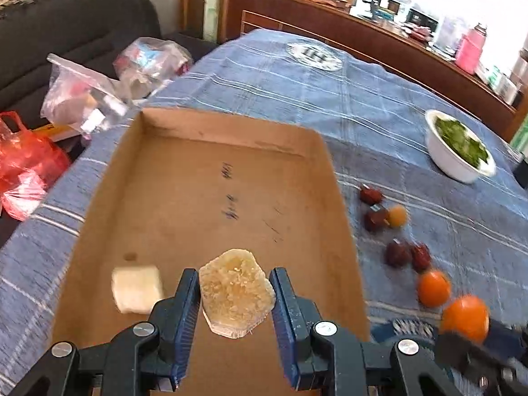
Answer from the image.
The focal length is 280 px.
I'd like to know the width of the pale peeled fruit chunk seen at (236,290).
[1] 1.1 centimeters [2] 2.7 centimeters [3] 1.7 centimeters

[2]

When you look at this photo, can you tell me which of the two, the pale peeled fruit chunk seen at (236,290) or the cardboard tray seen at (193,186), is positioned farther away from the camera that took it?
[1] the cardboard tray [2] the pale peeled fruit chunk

[1]

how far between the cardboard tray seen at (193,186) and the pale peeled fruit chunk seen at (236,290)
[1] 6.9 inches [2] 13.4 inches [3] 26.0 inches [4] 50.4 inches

[1]

